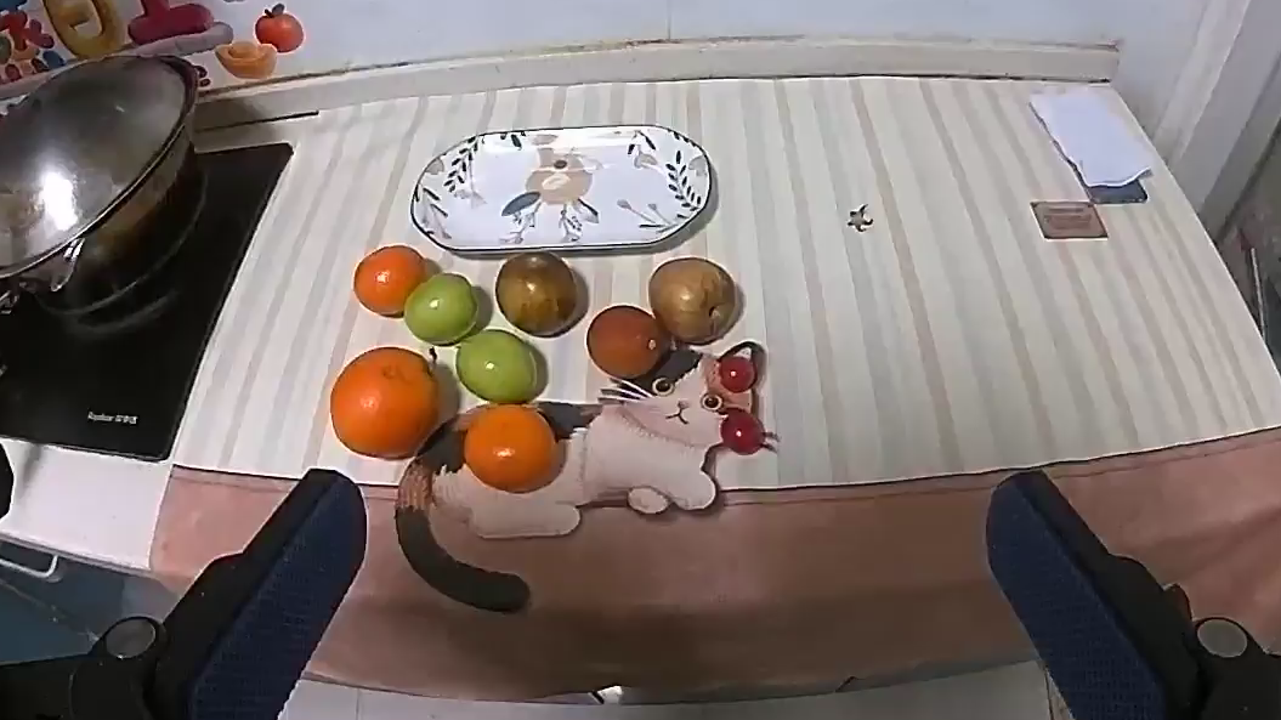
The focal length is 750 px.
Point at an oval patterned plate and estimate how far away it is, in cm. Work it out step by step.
Location: (574, 190)
Endpoints: (413, 196), (712, 183)
Apparent span = sqrt((712 - 413)^2 + (196 - 183)^2) = 299 px
Actual span ≈ 28.3 cm
Distance = focal length * actual span / apparent span = 750 * 28.3 / 299 = 71.0 cm
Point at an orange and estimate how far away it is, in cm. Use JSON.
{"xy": [386, 409], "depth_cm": 49.3}
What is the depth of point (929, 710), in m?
1.031
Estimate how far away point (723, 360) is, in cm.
57.0
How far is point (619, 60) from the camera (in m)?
0.802
